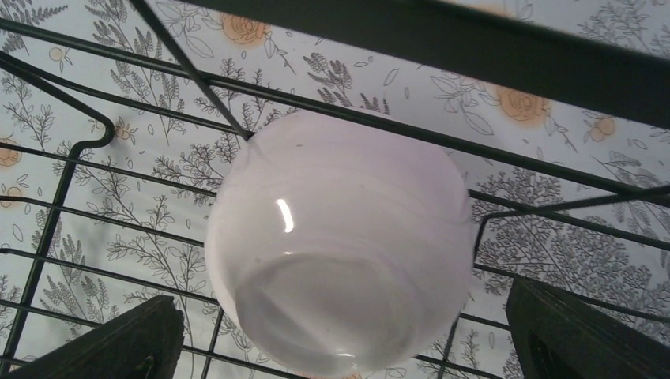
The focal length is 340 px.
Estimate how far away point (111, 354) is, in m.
0.07
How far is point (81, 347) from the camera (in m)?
0.06
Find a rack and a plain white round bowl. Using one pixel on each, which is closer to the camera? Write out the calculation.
Rack: pixel (577, 58), depth ≈ 4.8 cm
Plain white round bowl: pixel (340, 241), depth ≈ 9.7 cm
Compare the depths: 4.8 < 9.7
Closer: rack
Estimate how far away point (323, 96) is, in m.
0.20
